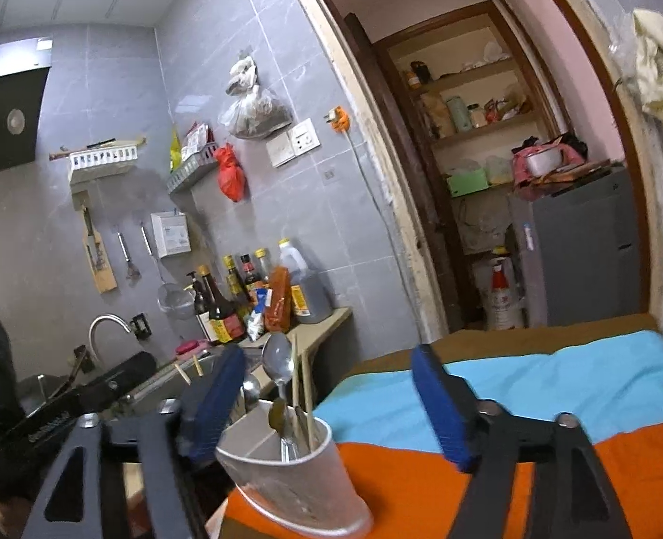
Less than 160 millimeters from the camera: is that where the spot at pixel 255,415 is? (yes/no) No.
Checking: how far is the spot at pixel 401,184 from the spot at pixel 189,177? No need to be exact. 715 millimeters.
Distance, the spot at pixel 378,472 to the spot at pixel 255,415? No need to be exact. 147 millimeters.
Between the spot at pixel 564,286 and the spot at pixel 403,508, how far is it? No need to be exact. 1005 millimeters.
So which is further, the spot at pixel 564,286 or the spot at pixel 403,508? The spot at pixel 564,286.
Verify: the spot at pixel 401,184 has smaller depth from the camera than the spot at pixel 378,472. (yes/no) No.
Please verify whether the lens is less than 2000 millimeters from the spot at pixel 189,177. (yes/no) Yes.
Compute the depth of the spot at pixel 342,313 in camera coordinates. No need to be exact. 834 millimeters.
